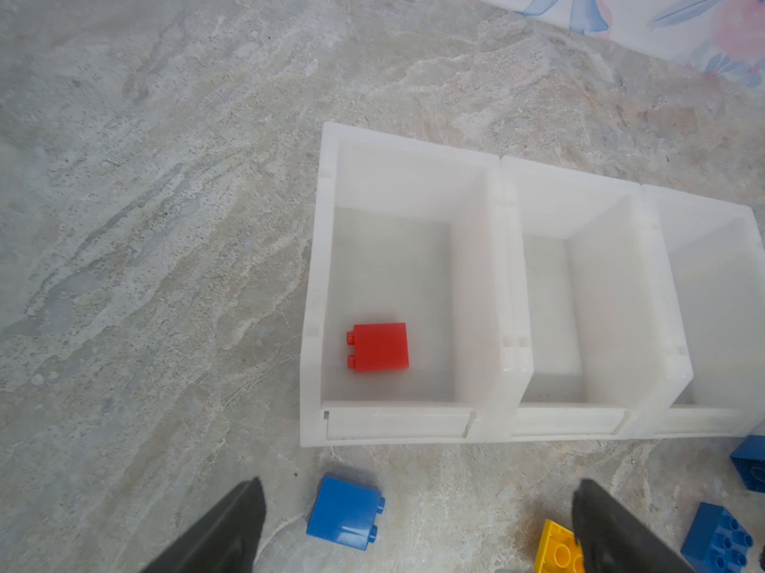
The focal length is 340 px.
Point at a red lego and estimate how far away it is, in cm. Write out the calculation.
Position in the image: (379, 341)
Edges: (354, 349), (407, 346)
Span in the image = √((407 - 354)² + (349 - 346)²) = 53 px
Physical span ≈ 3.7 cm
Distance from the camera = focal length · physical span / span in the image = 340 · 3.7 / 53 = 23.7 cm
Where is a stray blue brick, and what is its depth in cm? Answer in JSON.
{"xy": [717, 545], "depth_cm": 26.7}
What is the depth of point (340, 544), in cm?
20.5
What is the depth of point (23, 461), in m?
0.19
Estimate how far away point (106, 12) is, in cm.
27.7
